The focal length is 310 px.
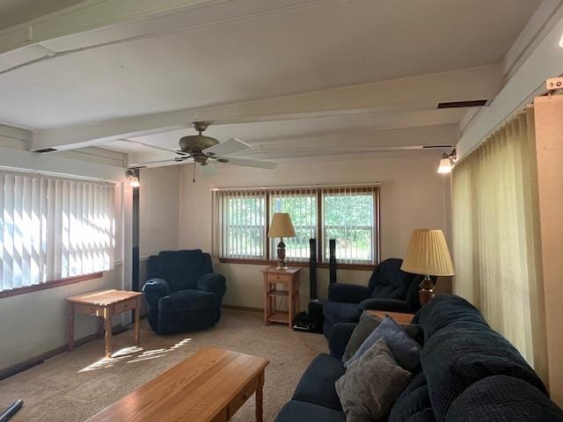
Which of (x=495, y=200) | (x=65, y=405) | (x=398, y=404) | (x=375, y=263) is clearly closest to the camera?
(x=398, y=404)

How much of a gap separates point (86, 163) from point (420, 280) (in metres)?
3.92

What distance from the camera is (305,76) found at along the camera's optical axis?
1.88m

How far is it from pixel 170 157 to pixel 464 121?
3273mm

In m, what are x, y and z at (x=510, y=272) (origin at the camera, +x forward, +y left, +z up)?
(1.53, -1.12, -0.30)

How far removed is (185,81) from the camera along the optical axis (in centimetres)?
194

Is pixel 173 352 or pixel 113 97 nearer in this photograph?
pixel 113 97

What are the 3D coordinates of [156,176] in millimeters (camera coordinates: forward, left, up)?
(4816, 1940, 538)

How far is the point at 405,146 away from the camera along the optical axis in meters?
3.20

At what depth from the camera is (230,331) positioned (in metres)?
4.01

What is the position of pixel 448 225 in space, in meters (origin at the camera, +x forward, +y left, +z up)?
(3.99, -2.14, -0.19)

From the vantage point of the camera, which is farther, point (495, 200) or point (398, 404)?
point (495, 200)

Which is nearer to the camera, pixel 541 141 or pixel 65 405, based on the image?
pixel 541 141

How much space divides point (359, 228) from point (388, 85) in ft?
8.60

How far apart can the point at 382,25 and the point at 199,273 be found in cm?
407

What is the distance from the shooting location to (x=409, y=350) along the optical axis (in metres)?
1.67

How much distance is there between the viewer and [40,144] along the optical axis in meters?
3.05

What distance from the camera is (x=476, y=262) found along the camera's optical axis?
211 cm

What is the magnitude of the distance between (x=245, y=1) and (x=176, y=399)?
1.97 meters

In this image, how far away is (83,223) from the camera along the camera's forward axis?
3.73 m

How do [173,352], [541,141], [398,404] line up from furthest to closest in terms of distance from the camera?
[173,352] > [398,404] > [541,141]

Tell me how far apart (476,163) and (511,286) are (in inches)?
33.5

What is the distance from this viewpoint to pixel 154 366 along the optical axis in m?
3.07
